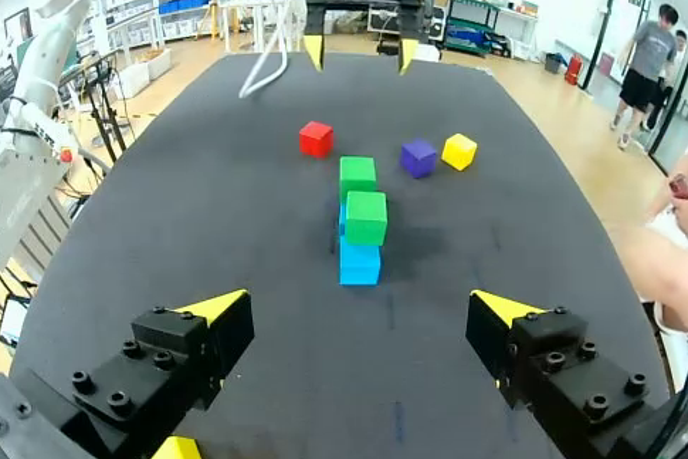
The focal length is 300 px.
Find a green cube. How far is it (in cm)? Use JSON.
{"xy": [366, 206], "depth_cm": 22.2}
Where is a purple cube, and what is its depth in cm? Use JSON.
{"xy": [420, 157], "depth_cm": 33.0}
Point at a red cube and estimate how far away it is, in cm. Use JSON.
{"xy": [315, 137], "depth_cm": 34.1}
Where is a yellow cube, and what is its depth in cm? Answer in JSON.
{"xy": [461, 149], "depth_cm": 35.2}
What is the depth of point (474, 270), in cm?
25.6
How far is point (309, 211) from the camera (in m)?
0.293
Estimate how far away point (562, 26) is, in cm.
373.8
